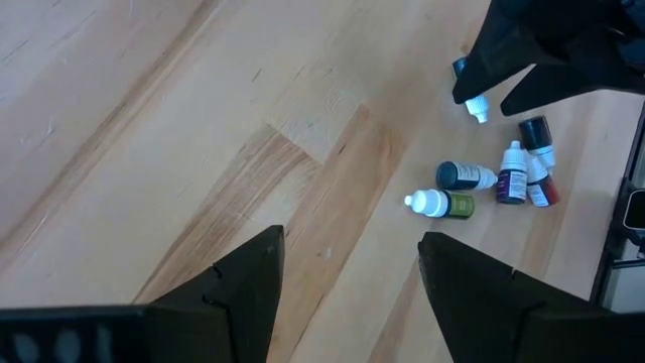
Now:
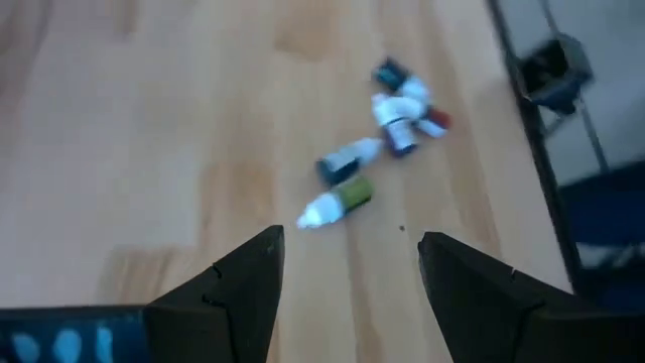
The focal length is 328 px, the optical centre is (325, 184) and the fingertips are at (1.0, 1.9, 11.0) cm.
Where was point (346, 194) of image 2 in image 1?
[452, 202]
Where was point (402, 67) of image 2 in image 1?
[549, 134]
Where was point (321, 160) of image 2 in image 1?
[451, 164]
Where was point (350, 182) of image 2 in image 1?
[460, 195]
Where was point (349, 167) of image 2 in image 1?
[467, 183]
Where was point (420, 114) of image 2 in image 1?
[539, 180]
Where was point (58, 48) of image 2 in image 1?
out of view
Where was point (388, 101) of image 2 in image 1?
[522, 152]
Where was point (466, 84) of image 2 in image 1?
[581, 182]
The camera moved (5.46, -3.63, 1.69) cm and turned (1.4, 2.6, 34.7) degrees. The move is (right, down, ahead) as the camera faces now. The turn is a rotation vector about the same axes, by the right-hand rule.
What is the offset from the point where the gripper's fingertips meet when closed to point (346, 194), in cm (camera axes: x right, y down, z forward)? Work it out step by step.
Match in image 1: (452, 202)
Lens distortion: small
Without the rotation = (452, 202) rotated by (-1.4, -2.6, -34.7) degrees = (426, 139)
Shift in x = 426 - 346 = 80 px
Pixels from centre = 426 - 325 = 101 px
Depth = (focal length · move right - pixels from centre · move ahead) / shift = (328 · 5.46 - 101 · 1.69) / 80 = (1790.88 - 170.69) / 80 = 1620.19 / 80 = 20.3 cm
Right of the camera = (x - centre x) · depth / focal length = (346 - 325) · 20.3 / 328 = 1.3 cm
Down from the camera = (y - centre y) · depth / focal length = (194 - 184) · 20.3 / 328 = 0.6 cm
Offset = (right, down, depth) - fingertips = (1.3, 0.6, 20.3) - (1.0, 1.9, 11.0) = (0.3, -1.3, 9.3) cm
Between the fingers? no
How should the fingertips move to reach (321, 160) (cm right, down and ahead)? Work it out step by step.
Match in image 1: (451, 164)
Lens distortion: small
Without the rotation = (451, 164) rotated by (-1.4, -2.6, -34.7) degrees = (404, 109)
Shift in x = 404 - 321 = 83 px
Pixels from centre = 404 - 325 = 79 px
Depth = (focal length · move right - pixels from centre · move ahead) / shift = (328 · 5.46 - 79 · 1.69) / 83 = (1790.88 - 133.51) / 83 = 1657.37 / 83 = 20.0 cm
Right of the camera = (x - centre x) · depth / focal length = (321 - 325) · 20.0 / 328 = -0.2 cm
Down from the camera = (y - centre y) · depth / focal length = (160 - 184) · 20.0 / 328 = -1.5 cm
Offset = (right, down, depth) - fingertips = (-0.2, -1.5, 20.0) - (1.0, 1.9, 11.0) = (-1.2, -3.4, 9.0) cm
Between the fingers? no
